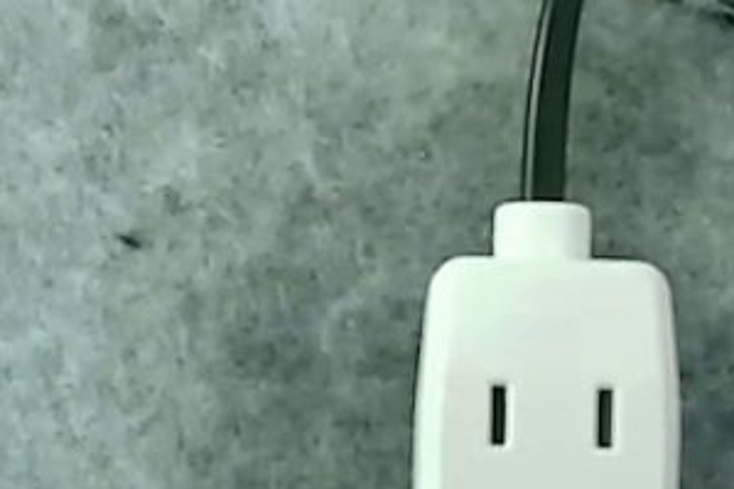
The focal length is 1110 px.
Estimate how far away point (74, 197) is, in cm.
14.7
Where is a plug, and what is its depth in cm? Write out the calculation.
Location: (546, 414)
Endpoints: (415, 444), (678, 448)
Size in the image = √((678 - 415)² + (448 - 444)²) = 263 px
True size ≈ 2.8 cm
Depth = focal length · true size / size in the image = 1110 · 2.8 / 263 = 11.8 cm
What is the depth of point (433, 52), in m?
0.146
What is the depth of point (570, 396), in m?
0.120
